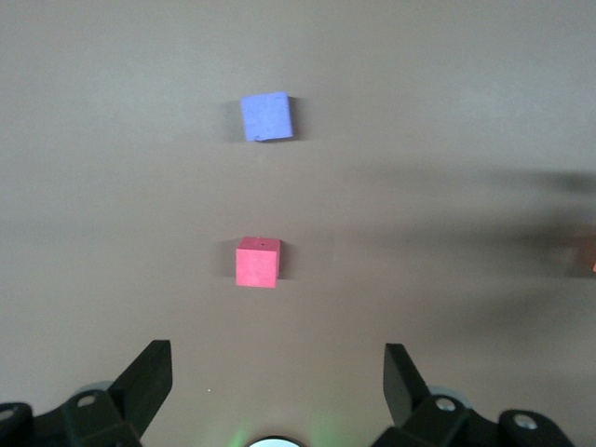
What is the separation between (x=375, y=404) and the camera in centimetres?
66.9

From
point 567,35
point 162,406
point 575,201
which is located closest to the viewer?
point 567,35

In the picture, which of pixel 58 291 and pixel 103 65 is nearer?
pixel 103 65

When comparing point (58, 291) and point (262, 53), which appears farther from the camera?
point (58, 291)

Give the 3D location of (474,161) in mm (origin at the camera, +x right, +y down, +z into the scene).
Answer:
(265, -101, 547)

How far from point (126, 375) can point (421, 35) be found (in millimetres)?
550

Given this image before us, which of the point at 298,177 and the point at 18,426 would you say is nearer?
the point at 18,426

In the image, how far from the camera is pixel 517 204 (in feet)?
1.846

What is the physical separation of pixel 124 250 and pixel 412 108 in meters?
0.514

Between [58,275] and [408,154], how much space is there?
62.0 cm

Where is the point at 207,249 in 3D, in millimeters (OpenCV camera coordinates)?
(-155, 36, 599)

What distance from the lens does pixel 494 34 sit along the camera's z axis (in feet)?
1.645

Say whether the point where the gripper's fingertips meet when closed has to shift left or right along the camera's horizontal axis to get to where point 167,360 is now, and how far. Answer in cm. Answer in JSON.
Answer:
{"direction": "left", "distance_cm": 4.5}

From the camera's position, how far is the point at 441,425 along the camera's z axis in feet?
0.315

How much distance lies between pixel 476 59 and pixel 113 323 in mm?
729

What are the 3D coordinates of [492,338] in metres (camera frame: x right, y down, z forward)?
(0.334, 0.194, 0.626)

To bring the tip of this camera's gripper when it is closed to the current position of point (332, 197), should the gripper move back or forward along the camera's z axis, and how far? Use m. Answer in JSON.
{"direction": "forward", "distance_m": 0.405}

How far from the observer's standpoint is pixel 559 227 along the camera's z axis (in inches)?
22.45

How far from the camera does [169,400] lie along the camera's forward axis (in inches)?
26.91

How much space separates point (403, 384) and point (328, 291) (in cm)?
49.7

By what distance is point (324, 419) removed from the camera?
0.682m

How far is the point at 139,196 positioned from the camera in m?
0.579

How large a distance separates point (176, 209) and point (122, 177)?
0.098m

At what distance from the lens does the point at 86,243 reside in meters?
0.604

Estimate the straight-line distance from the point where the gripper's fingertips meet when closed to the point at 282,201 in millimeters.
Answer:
423

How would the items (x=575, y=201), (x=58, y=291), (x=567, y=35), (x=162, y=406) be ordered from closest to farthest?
(x=567, y=35) → (x=575, y=201) → (x=58, y=291) → (x=162, y=406)

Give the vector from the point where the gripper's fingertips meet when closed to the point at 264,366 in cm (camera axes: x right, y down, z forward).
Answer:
(-5.7, 19.1, 49.1)
